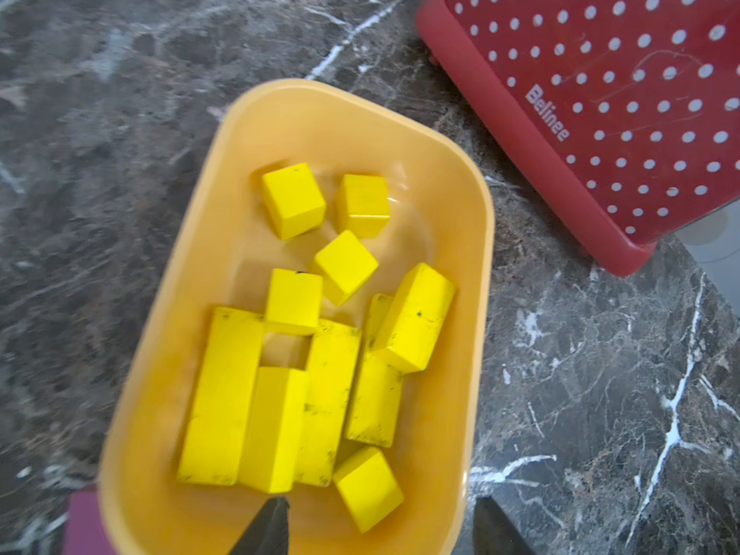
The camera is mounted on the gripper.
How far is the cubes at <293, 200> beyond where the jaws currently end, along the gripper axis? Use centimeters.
17.0
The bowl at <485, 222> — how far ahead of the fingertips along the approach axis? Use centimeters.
16.3
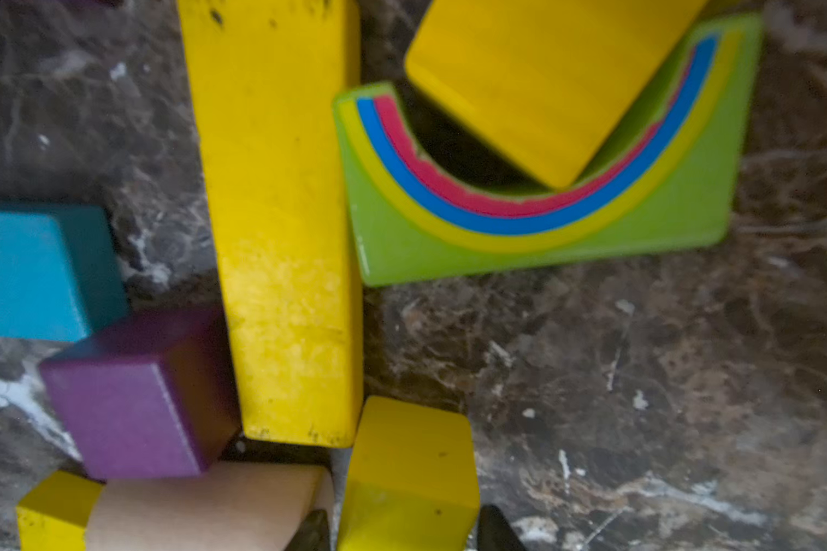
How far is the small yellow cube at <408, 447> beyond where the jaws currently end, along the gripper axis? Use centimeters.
0.6
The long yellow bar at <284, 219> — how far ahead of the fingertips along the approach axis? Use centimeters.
1.2
